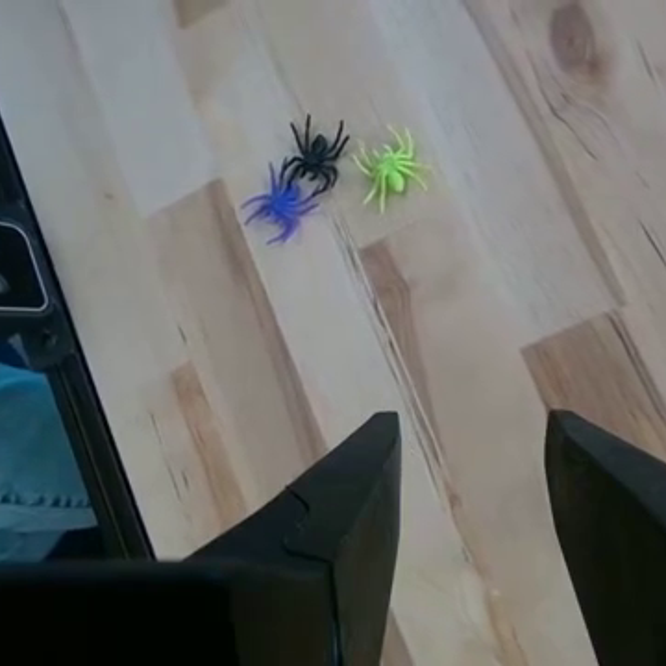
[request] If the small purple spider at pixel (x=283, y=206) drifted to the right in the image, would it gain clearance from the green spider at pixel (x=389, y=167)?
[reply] No.
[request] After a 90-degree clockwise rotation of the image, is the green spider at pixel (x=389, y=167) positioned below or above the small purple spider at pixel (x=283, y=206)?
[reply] Below.
